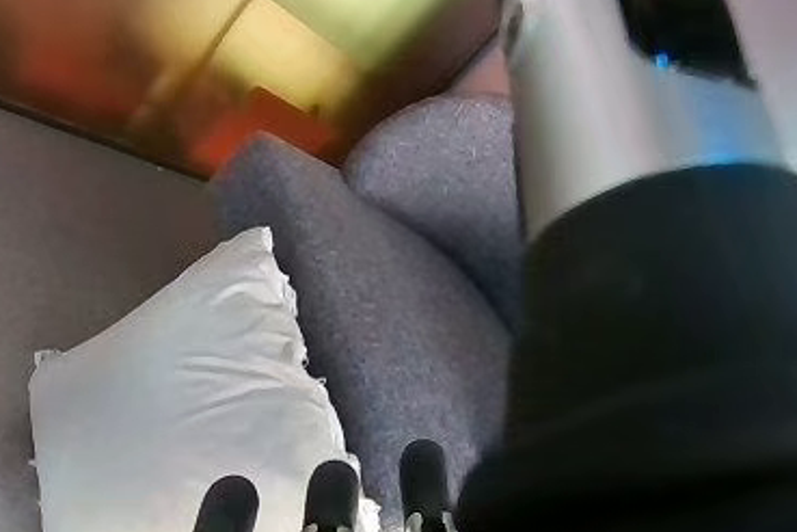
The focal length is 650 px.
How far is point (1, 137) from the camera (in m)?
1.094
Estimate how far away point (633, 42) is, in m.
0.067
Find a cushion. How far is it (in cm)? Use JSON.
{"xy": [180, 442], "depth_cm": 64.6}
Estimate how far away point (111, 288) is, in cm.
106.4
